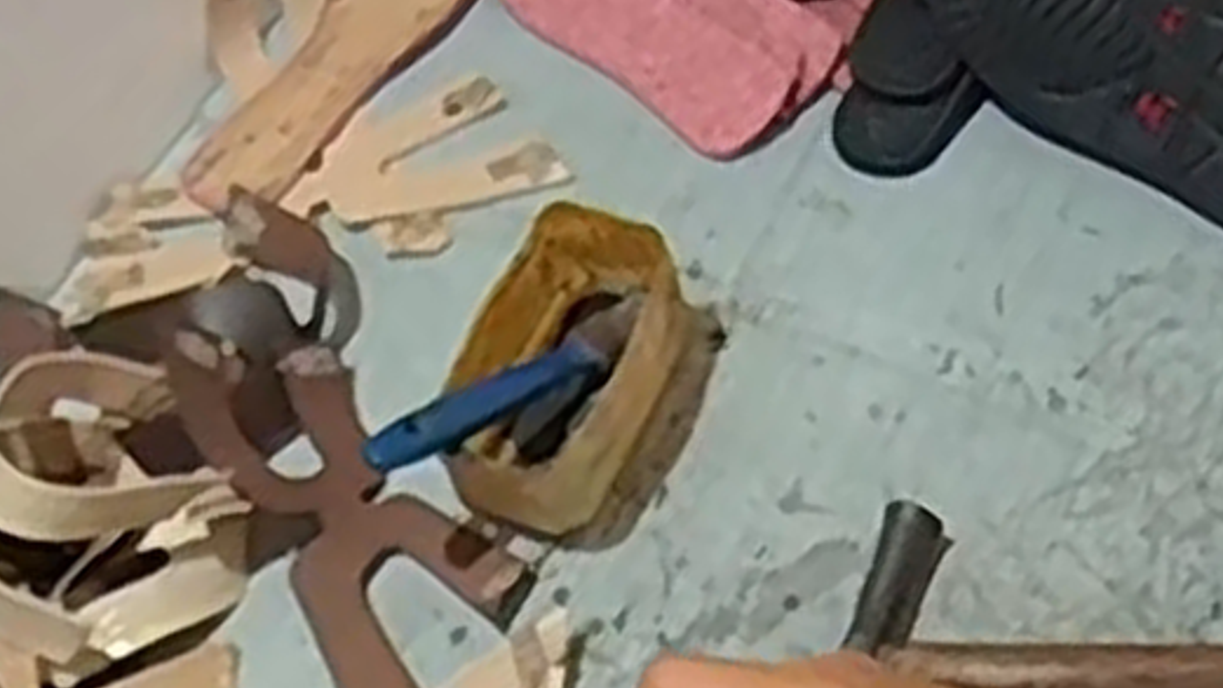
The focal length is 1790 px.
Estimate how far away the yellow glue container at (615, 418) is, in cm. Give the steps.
Endpoints: (651, 225), (499, 528)
Physical size ~ 14.7 cm
Size in pixels = sqrt((651 - 499)**2 + (528 - 225)**2) = 339 px
Depth = focal length * physical size / size in pixels = 1790 * 14.7 / 339 = 77.6 cm
